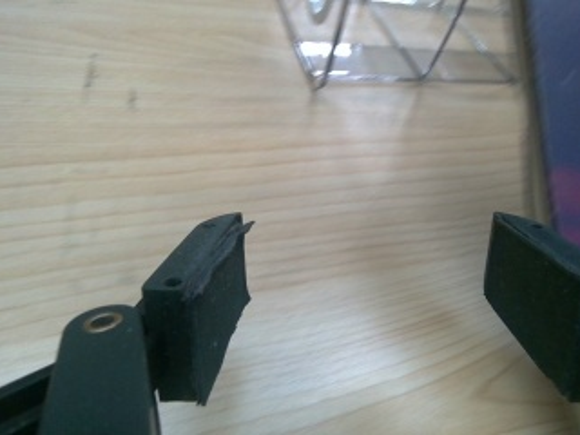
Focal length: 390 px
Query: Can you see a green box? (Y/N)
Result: N
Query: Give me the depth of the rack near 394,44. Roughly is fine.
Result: 0.28 m
